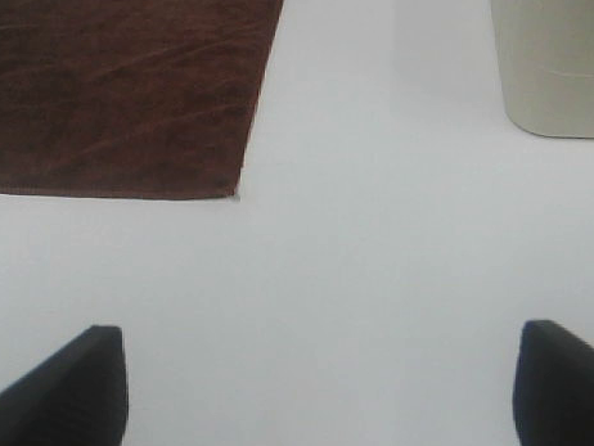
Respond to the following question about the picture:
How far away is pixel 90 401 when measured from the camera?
104 millimetres

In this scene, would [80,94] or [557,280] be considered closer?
[557,280]

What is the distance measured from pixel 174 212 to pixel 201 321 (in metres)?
0.09

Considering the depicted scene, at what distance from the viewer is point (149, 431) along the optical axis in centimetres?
36.6

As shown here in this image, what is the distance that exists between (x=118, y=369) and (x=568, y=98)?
0.40 meters

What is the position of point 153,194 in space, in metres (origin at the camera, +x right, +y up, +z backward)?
(-0.104, 0.021, -0.470)

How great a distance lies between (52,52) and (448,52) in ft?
1.14

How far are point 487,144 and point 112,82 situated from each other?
31.1cm

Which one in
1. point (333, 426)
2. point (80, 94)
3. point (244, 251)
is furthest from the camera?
point (80, 94)

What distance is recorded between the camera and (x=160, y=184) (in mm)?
475

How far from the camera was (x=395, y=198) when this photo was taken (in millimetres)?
456

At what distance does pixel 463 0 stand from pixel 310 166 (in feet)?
0.82

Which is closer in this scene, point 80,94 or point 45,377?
point 45,377

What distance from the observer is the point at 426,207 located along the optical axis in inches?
17.64

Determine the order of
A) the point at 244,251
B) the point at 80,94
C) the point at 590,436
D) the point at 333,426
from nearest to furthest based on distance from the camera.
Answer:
the point at 590,436
the point at 333,426
the point at 244,251
the point at 80,94

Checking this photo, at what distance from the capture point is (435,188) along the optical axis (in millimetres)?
459

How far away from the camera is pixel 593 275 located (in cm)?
40.4

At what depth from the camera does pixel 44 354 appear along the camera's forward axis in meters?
0.40

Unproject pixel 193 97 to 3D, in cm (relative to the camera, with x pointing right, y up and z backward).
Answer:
(-8.5, 10.4, -53.0)

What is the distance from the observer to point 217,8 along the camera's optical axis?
1.990 feet

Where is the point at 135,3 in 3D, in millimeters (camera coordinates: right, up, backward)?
(-153, 209, -614)

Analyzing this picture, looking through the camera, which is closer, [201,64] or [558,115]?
[558,115]

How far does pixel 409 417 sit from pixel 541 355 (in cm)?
26.7
